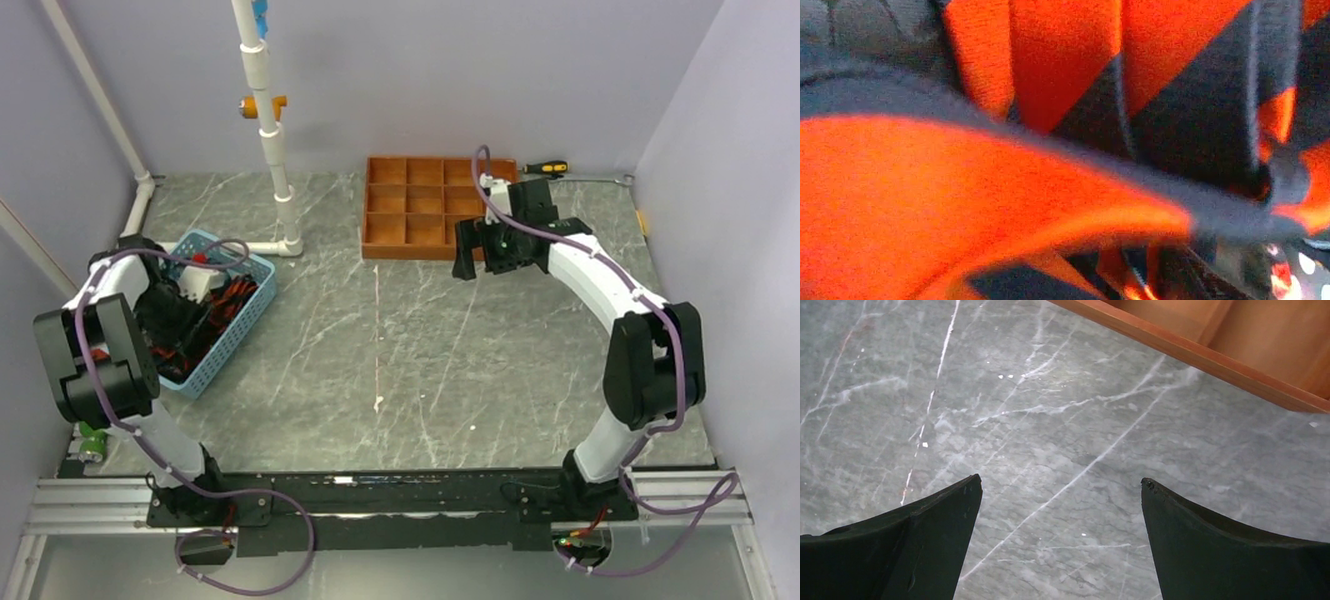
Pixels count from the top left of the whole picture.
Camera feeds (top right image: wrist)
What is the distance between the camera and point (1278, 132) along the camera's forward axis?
83 mm

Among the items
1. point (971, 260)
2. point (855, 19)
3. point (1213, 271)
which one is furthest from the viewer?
point (1213, 271)

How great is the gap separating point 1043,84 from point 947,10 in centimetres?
2.0

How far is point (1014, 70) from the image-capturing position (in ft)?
0.294

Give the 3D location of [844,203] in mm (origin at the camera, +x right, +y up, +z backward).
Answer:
(-27, -7, -59)

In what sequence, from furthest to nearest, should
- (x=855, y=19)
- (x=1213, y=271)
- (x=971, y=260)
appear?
(x=1213, y=271)
(x=855, y=19)
(x=971, y=260)

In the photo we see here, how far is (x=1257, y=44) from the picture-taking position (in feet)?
0.246

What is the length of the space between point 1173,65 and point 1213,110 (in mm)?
10

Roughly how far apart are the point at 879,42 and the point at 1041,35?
2.7cm

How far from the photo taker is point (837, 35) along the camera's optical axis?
0.077m

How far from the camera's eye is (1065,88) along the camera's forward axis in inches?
3.43

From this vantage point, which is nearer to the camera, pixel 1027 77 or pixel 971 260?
pixel 971 260

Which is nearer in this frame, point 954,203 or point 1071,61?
point 954,203

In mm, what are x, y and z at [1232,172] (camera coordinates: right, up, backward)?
(31, -4, -81)

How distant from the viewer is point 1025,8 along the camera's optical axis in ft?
0.278

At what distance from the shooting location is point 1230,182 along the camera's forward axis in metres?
0.082

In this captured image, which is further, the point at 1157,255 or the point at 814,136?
the point at 1157,255

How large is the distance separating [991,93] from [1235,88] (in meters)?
0.045

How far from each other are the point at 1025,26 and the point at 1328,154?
0.061m

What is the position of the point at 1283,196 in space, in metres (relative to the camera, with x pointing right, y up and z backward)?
(0.039, -0.008, -0.078)

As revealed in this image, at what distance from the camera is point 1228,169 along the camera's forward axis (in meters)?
0.081

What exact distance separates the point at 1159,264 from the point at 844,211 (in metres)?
0.087

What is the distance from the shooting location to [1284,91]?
8.0cm
